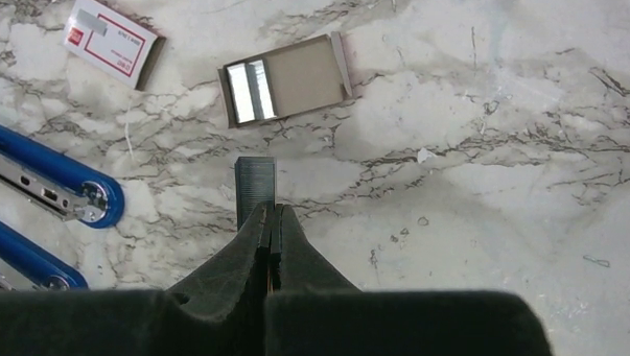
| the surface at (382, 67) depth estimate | 26 centimetres |
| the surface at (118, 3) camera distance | 30 centimetres |
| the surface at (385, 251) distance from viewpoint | 27 centimetres |
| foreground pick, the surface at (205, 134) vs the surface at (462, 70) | the surface at (462, 70) |
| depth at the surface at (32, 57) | 32 centimetres |
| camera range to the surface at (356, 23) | 26 centimetres |
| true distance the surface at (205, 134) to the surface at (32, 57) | 15 centimetres |
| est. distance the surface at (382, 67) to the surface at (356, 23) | 3 centimetres |
